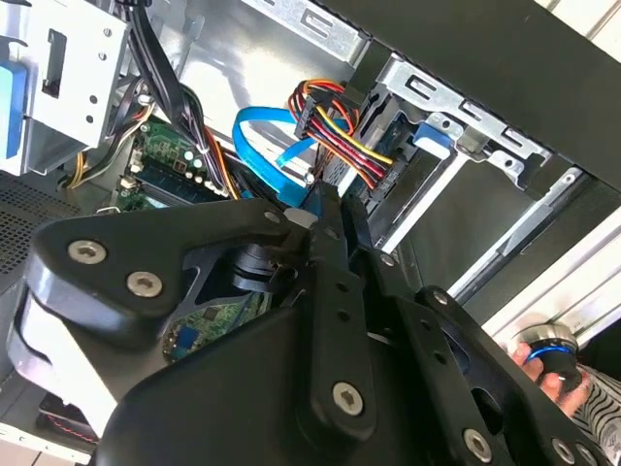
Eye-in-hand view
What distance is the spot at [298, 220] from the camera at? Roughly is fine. 13 cm
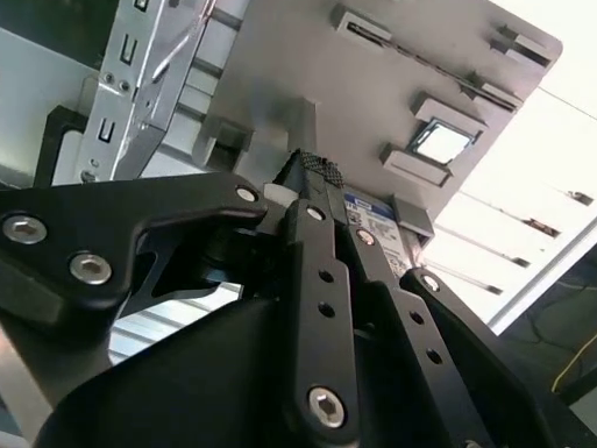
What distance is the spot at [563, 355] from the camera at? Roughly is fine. 173 cm
